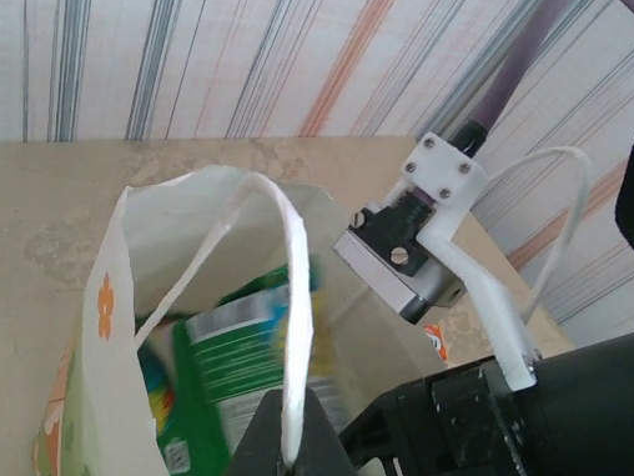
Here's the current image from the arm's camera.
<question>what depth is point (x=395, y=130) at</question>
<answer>85.8 cm</answer>
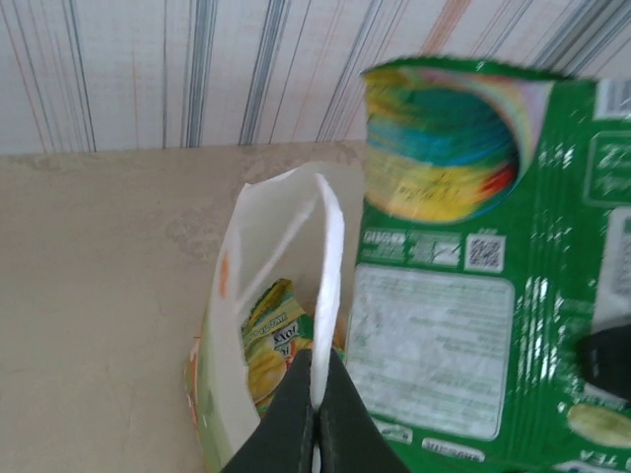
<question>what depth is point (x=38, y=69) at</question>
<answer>40.0 cm</answer>
